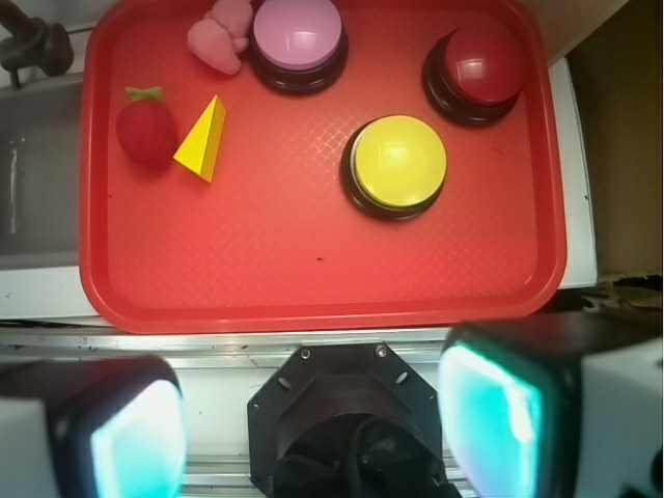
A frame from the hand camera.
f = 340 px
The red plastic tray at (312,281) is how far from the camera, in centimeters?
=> I'd say 29.1 cm.
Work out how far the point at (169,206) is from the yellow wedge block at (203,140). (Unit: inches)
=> Roughly 2.7 in in a straight line.
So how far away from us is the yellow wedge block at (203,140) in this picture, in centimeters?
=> The depth is 26.1 cm.
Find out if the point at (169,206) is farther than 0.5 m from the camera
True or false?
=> False
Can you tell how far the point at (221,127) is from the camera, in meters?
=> The camera is 0.288 m from the point at (221,127).
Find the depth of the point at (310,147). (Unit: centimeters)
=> It's roughly 29.4 cm from the lens.
